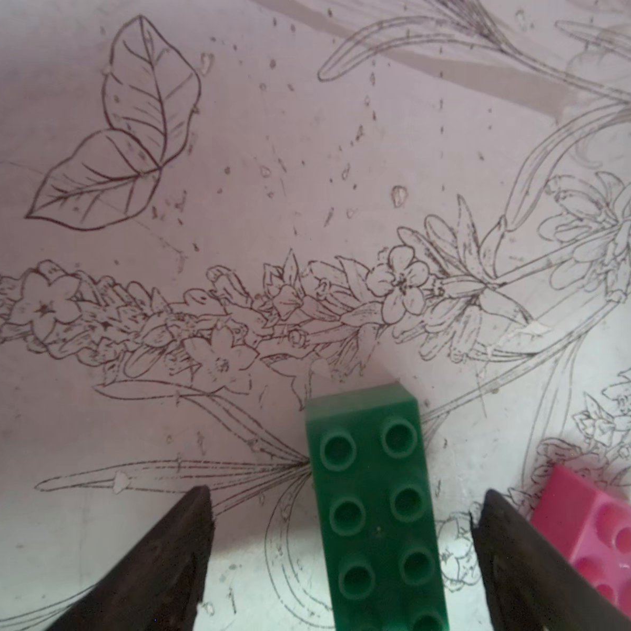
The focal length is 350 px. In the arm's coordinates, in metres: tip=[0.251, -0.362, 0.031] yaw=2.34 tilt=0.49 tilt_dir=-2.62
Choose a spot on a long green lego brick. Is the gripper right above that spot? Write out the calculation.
Long green lego brick: at (375, 508)
Going straight down, the gripper lands at: (347, 509)
Offset right in the picture ≈ 0.007 m
Offset up in the picture ≈ 0.000 m
Picture right, in the arm's axes = (cos(yaw), sin(yaw)) = (cos(2.34), sin(2.34)) = (-0.696, 0.718)
Picture up, in the arm's axes = (-sin(yaw), cos(yaw)) = (-0.718, -0.696)
Move = offset right × picture right + offset up × picture up = 0.007 × (-0.696, 0.718) + 0.000 × (-0.718, -0.696) = (-0.005, 0.005) m
New position = tip + move = (0.251, -0.362) + (-0.005, 0.005) = (0.246, -0.357) m
Length of the move = √((-0.005)² + 0.005²) = 0.007 m
Lined up (within 0.02 m)? 0.007 < 0.02, so yes
